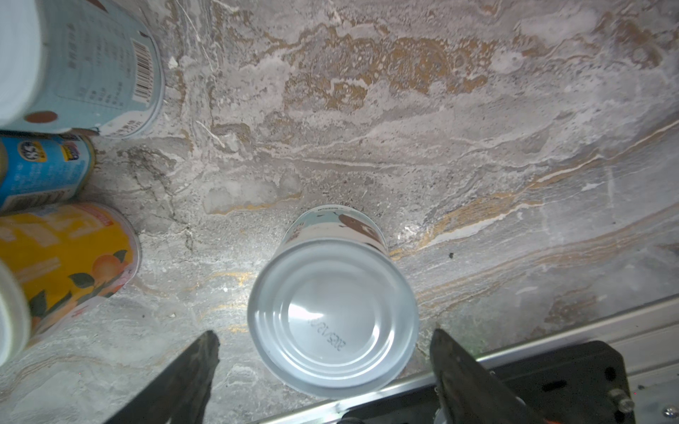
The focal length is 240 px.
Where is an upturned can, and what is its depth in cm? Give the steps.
Location: (333, 315)
Edges: (255, 345), (399, 271)
Span in the image = sqrt((399 - 255)**2 + (345 - 271)**2) = 162 px
Real span ~ 7.2 cm
Depth = focal length * real span / span in the image = 240 * 7.2 / 162 = 10.7 cm
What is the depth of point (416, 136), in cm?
14.4
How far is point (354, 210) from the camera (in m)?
0.15
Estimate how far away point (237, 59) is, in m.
0.14
